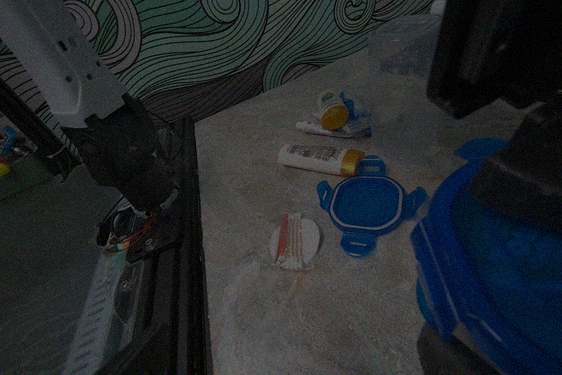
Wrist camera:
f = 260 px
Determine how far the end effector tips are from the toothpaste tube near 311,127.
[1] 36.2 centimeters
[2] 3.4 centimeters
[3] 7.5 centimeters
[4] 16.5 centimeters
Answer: 1
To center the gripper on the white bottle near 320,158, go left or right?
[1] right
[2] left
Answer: 1
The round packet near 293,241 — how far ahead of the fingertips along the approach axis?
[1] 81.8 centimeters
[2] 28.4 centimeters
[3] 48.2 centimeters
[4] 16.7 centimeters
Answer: 4
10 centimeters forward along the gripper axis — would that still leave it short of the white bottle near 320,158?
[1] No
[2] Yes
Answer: 2
